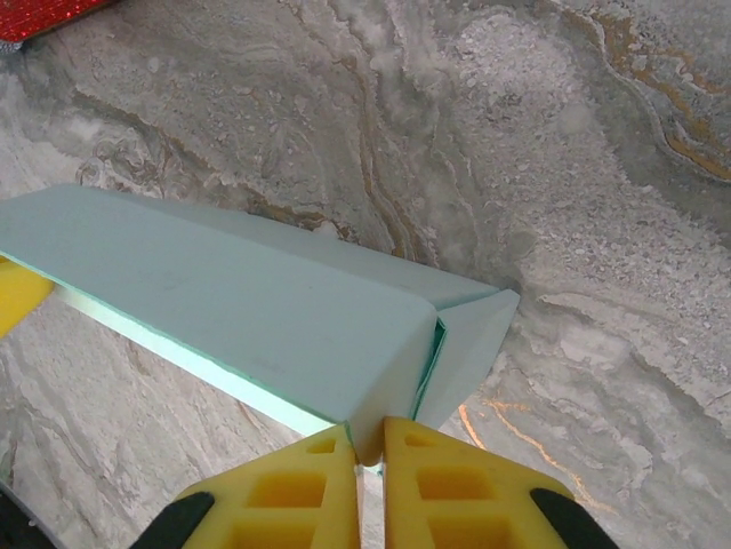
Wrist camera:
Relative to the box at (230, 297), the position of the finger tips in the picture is lower.
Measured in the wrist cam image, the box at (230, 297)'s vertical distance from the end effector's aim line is 1.6 centimetres up.
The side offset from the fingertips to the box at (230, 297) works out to 3.7 centimetres to the left.
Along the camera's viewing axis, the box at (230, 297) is 11.8 centimetres out.
